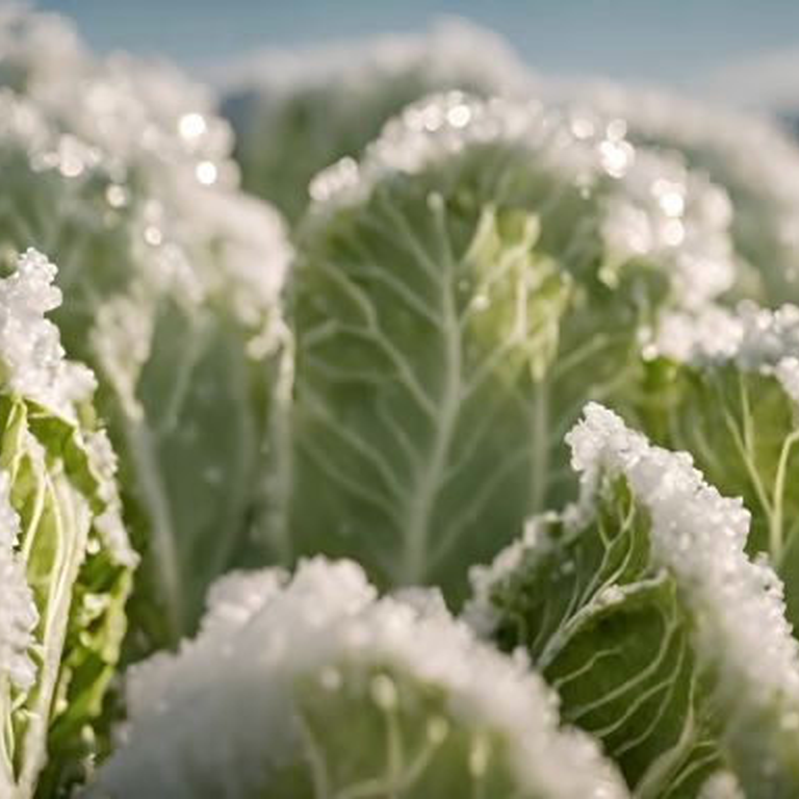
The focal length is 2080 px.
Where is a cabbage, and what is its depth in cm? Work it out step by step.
Pixel: (473, 323)
Opposite edges: (327, 552), (606, 123)
Size in pixels = √((606 - 327)² + (552 - 123)²) = 512 px
True size ≈ 17.8 cm
Distance from the camera = focal length · true size / size in pixels = 2080 · 17.8 / 512 = 72.3 cm
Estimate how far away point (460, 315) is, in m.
0.719
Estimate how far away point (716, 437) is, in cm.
66.0
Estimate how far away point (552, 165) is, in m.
0.729
